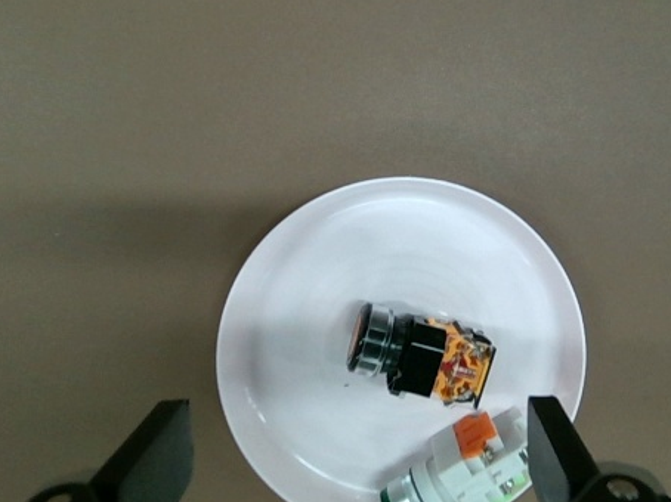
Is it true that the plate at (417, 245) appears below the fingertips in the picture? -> no
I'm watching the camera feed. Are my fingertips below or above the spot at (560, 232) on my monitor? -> below
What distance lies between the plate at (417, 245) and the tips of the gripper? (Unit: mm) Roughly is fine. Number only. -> 137
